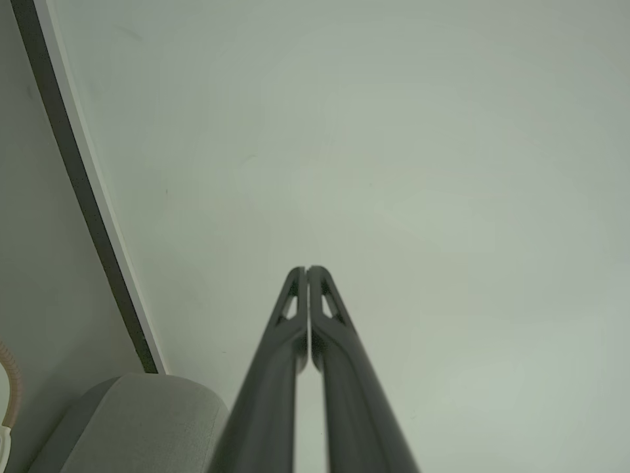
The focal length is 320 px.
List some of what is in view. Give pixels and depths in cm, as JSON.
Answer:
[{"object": "seat", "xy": [142, 420], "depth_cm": 56.1}]

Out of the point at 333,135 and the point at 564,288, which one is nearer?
the point at 333,135

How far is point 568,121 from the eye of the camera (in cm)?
59.5

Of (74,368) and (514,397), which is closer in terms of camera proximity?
(74,368)

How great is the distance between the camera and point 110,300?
78.5 centimetres

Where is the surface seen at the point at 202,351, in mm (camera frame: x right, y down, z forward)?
(-326, 335, 899)

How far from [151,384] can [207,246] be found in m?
0.32

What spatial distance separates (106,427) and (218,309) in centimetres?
34.7

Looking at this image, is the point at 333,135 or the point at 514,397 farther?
the point at 514,397

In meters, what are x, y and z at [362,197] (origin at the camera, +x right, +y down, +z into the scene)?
(0.098, -0.080, 0.672)

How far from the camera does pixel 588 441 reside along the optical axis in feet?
3.67

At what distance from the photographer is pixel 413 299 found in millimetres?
799

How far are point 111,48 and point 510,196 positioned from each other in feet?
2.61

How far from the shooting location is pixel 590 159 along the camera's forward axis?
0.63 m

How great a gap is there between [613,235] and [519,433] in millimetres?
792

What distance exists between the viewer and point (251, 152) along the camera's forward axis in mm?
624

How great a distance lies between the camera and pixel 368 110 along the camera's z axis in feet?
1.94

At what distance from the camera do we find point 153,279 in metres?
0.78
